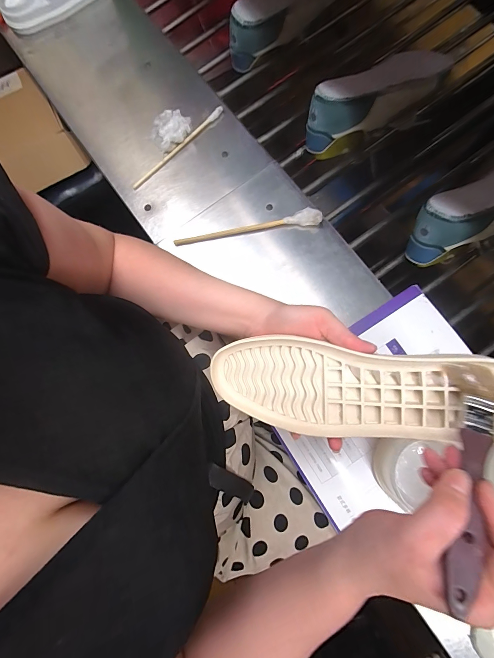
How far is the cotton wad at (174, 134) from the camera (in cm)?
48.8
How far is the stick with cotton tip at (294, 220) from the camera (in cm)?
45.9
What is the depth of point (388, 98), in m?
0.450
